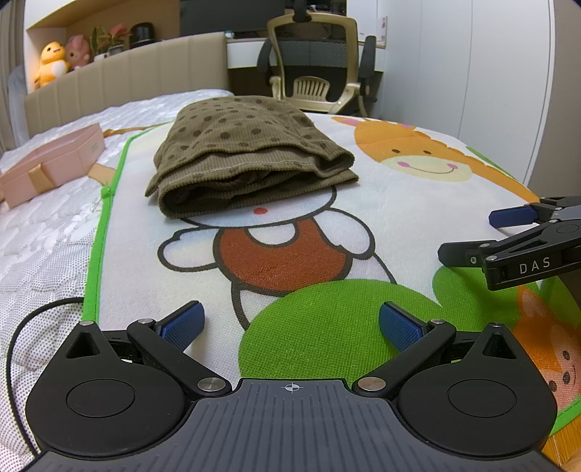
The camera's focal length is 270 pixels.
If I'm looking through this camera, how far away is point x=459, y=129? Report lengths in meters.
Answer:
around 0.878 meters
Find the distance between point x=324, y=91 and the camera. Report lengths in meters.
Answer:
around 1.169 meters
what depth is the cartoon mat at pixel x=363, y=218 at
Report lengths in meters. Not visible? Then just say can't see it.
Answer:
around 0.257 meters
